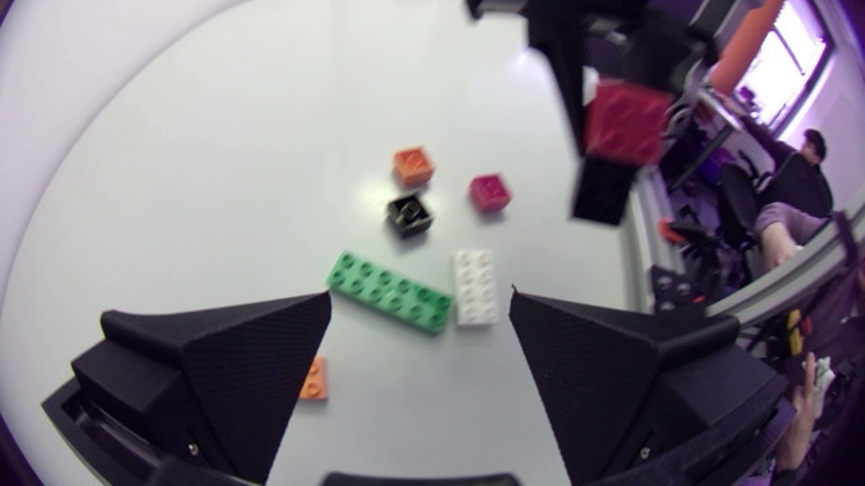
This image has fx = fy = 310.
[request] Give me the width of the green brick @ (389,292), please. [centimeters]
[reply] 3.3 centimeters
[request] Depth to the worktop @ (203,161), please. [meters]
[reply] 0.295 meters
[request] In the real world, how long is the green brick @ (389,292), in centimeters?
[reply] 10.1 centimeters
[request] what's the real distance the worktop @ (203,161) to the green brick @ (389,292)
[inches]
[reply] 10.7 inches
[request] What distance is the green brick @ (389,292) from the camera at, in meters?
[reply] 0.236 meters
